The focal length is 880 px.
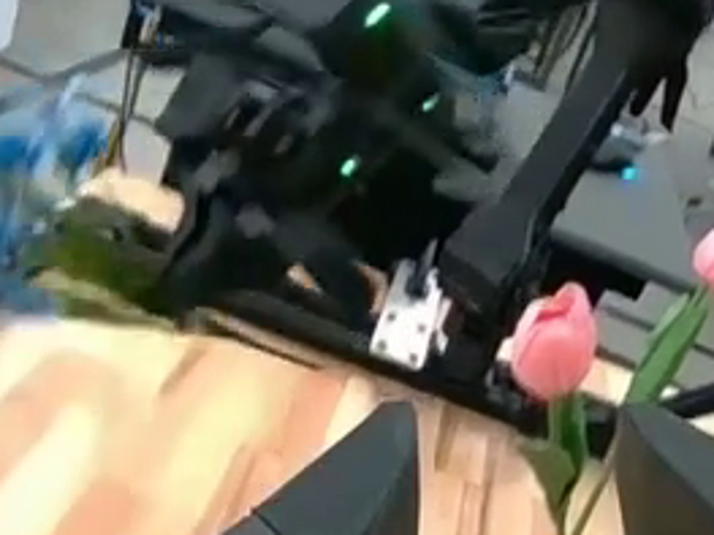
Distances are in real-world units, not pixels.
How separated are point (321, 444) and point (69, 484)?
0.622 feet

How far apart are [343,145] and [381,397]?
0.344m

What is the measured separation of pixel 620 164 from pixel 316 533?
4.452ft

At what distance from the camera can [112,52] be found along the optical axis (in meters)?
3.765

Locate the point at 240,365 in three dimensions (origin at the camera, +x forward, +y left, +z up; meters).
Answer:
(0.744, 0.095, -0.082)

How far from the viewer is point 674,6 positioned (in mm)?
614

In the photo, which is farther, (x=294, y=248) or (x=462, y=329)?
(x=462, y=329)

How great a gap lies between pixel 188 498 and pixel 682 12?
488mm

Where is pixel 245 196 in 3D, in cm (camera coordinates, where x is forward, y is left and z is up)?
(46.6, 5.6, 3.6)

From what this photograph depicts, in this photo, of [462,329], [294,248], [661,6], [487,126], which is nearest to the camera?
[294,248]

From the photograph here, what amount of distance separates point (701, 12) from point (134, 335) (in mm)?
508

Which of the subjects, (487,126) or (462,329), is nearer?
(462,329)

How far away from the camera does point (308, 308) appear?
0.824 metres

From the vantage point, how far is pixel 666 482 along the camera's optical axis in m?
0.084

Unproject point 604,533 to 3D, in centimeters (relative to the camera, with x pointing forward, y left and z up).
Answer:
(69.7, -20.2, -21.7)

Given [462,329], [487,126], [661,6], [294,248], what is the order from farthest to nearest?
[487,126] → [462,329] → [661,6] → [294,248]

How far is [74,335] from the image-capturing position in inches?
28.19

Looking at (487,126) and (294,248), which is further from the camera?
(487,126)

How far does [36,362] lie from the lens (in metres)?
0.674

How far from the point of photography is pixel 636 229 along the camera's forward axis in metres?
1.139

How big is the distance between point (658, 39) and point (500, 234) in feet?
0.635

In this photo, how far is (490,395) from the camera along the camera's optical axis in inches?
30.92

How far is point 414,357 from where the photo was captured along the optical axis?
31.31 inches
